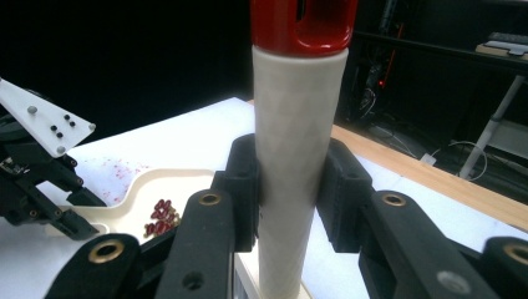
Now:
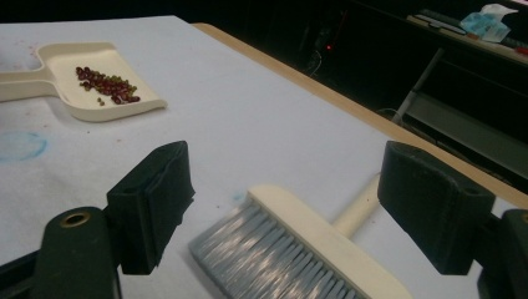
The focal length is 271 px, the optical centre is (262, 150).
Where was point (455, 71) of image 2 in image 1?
out of view
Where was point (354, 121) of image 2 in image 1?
[463, 209]
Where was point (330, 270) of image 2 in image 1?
out of view
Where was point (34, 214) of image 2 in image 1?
out of view
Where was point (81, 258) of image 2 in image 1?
on the gripper
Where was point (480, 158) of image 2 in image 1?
out of view
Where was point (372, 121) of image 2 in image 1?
[481, 199]
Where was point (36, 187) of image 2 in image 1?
out of view
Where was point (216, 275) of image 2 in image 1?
out of view
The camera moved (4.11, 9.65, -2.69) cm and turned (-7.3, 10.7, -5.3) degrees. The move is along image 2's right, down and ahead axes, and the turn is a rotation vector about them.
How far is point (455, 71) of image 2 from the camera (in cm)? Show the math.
Same point in image 1: out of view, so can't triangulate
Estimated depth ≈ 133.0 cm
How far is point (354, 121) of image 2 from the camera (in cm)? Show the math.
Same point in image 1: (463, 209)
Lens distortion: small
With the camera's turn undone = (463, 209) rotated by (7.3, -10.7, 5.3) degrees = (386, 183)
Parallax in y = 183 − 121 = 62 px
Pixels from centre = 183 − 150 = 33 px
Depth = (focal length × move down − pixels from centre × move ahead) / parallax = (271 × 9.65 − 33 × (-2.69)) / 62 = (2615.15 − (-88.77)) / 62 = 2703.92 / 62 = 43.6 cm
